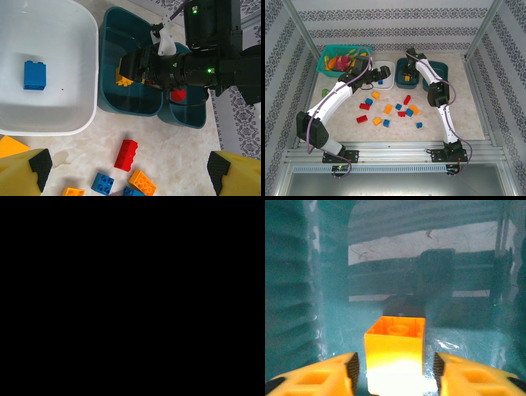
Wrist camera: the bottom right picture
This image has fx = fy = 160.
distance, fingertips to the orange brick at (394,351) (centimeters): 1.2
